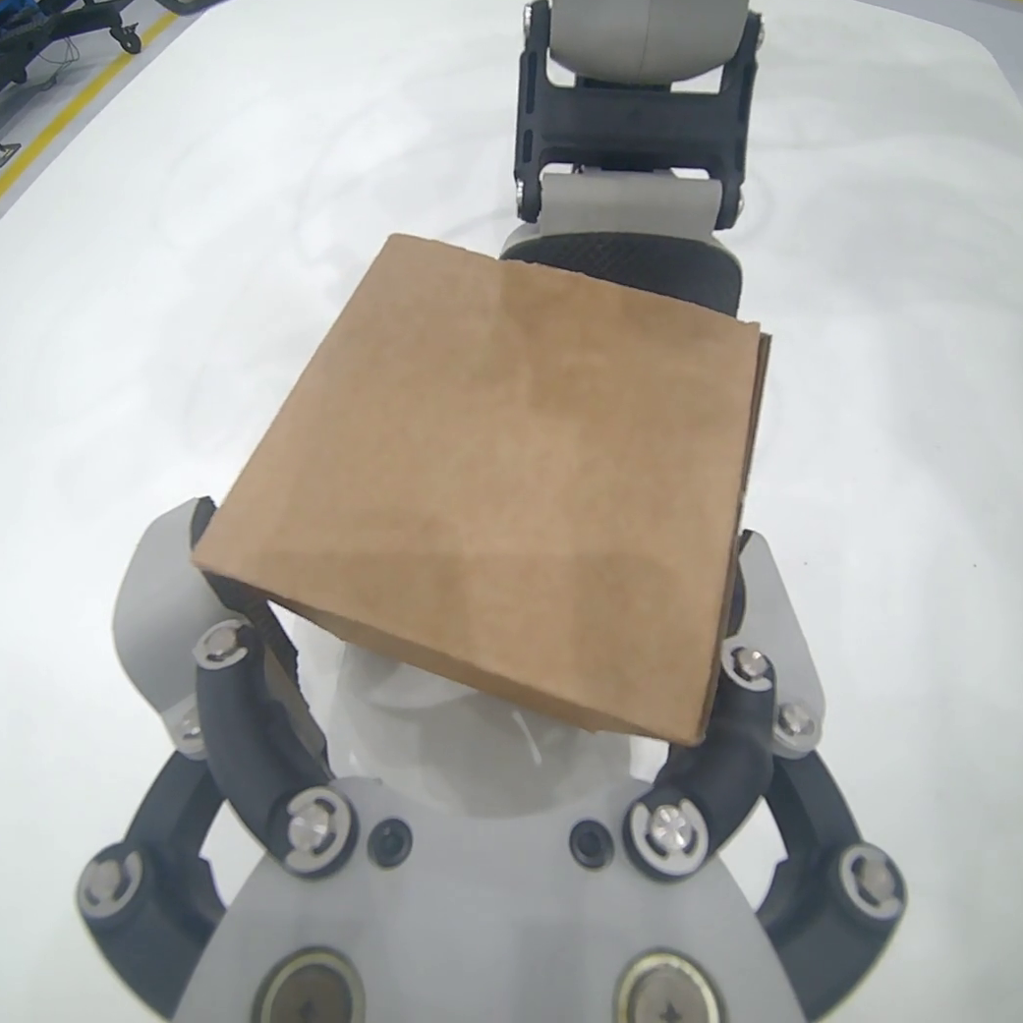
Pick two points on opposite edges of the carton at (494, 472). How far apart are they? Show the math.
Real size ≈ 8.3 cm
Edges: (280, 409), (735, 545)
Apparent size = sqrt((735 - 280)^2 + (545 - 409)^2) = 475 px
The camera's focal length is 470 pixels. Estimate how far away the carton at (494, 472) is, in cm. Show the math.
Distance = focal length * real size / apparent size = 470 * 8.3 / 475 = 8.2 cm
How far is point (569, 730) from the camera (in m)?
0.137
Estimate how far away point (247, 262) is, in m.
0.212
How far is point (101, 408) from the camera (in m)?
0.184
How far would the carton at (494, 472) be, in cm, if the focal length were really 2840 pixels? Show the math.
Distance = focal length * real size / apparent size = 2840 * 8.3 / 475 = 49.6 cm
